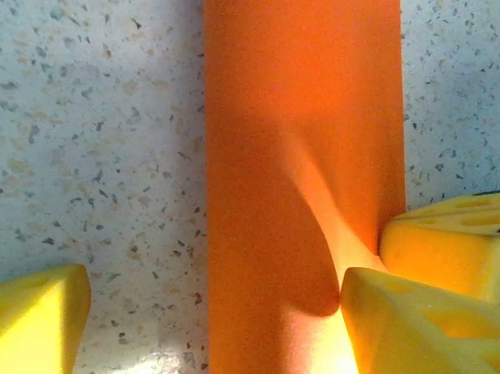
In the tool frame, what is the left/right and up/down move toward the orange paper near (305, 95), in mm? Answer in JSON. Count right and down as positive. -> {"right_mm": 26, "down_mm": -41}
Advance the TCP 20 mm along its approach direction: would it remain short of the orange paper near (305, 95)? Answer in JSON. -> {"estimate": true}
